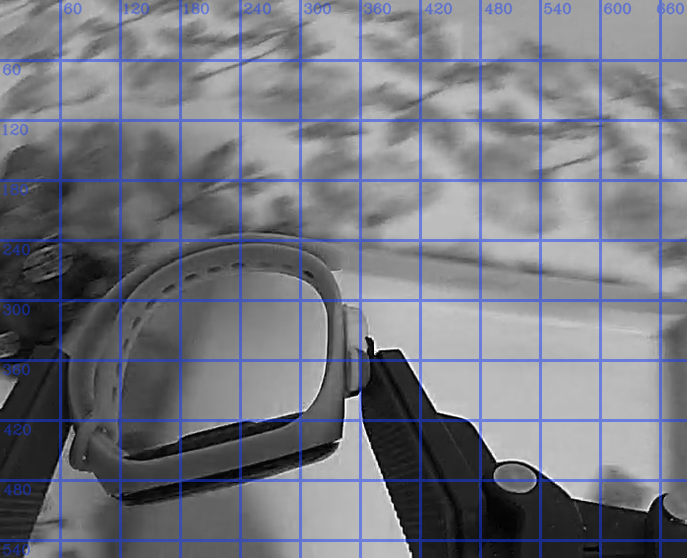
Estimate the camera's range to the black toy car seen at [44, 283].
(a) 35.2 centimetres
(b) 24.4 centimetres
b
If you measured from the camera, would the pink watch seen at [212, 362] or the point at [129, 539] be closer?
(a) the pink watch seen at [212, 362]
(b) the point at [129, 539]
b
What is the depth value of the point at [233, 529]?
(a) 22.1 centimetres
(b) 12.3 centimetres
a
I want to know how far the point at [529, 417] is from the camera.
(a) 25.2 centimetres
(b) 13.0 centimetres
a
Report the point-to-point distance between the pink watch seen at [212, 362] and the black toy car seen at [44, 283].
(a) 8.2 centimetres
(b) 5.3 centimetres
a
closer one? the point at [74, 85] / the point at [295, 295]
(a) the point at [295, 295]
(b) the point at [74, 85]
a
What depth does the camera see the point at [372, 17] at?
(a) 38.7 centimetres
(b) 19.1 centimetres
a
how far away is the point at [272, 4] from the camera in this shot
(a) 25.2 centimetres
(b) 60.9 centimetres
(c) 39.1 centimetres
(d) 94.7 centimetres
c
